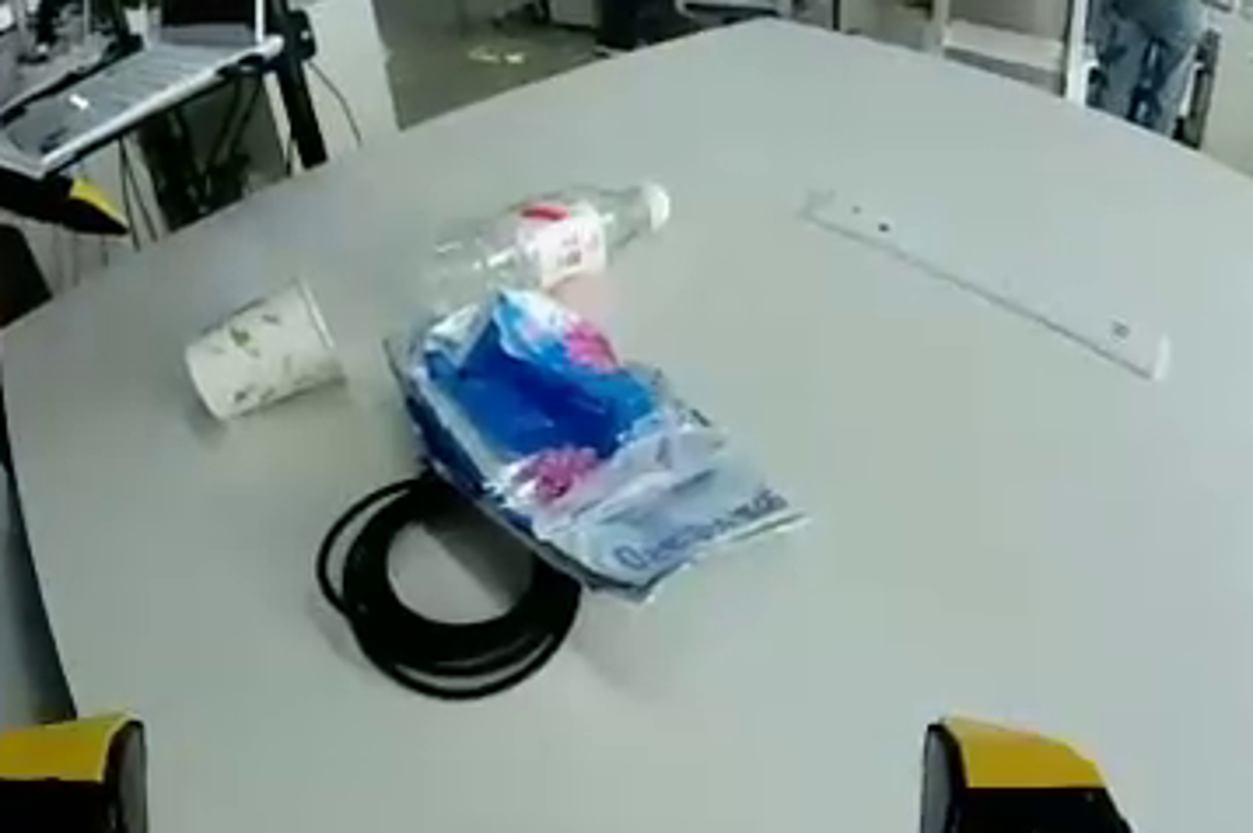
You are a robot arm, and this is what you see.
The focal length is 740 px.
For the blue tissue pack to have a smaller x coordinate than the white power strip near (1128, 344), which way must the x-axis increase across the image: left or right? right
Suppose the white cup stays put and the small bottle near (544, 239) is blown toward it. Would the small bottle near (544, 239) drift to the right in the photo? no
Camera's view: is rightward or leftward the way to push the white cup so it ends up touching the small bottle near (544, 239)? rightward
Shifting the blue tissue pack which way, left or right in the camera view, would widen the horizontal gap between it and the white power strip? left
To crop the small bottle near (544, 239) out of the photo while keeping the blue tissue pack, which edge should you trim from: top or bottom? top
